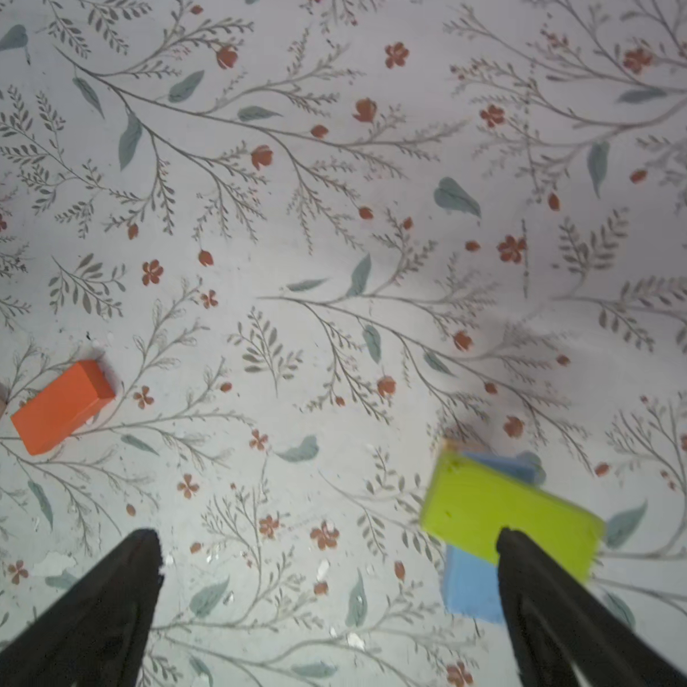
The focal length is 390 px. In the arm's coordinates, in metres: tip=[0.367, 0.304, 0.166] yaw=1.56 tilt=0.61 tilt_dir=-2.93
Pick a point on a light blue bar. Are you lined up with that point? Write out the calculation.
Light blue bar: at (468, 585)
Spot straight below the gripper: (360, 452)
Offset right in the image ≈ 0.047 m
Offset up in the image ≈ -0.037 m
Image right, in the arm's axes = (cos(yaw), sin(yaw)) = (cos(1.56), sin(1.56)) = (0.011, 1.000)
Image up, in the arm's axes = (-sin(yaw), cos(yaw)) = (-1.000, 0.011)
Move = offset right × image right + offset up × image up = 0.047 × (0.011, 1.000) + (-0.037) × (-1.000, 0.011) = (0.038, 0.047) m
Target = tip + move = (0.367, 0.304) + (0.038, 0.047) = (0.405, 0.351) m
Distance to move = √(0.038² + 0.047²) = 0.060 m
Lined up (within 0.02 m)? 0.060 ≥ 0.02, so no
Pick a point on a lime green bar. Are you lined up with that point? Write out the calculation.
Lime green bar: at (491, 505)
Spot straight below the gripper: (360, 452)
Offset right in the image ≈ 0.054 m
Offset up in the image ≈ -0.003 m
Image right, in the arm's axes = (cos(yaw), sin(yaw)) = (cos(1.56), sin(1.56)) = (0.011, 1.000)
Image up, in the arm's axes = (-sin(yaw), cos(yaw)) = (-1.000, 0.011)
Move = offset right × image right + offset up × image up = 0.054 × (0.011, 1.000) + (-0.003) × (-1.000, 0.011) = (0.004, 0.054) m
Target = tip + move = (0.367, 0.304) + (0.004, 0.054) = (0.371, 0.358) m
Distance to move = √(0.004² + 0.054²) = 0.054 m
Lined up (within 0.02 m)? 0.054 ≥ 0.02, so no
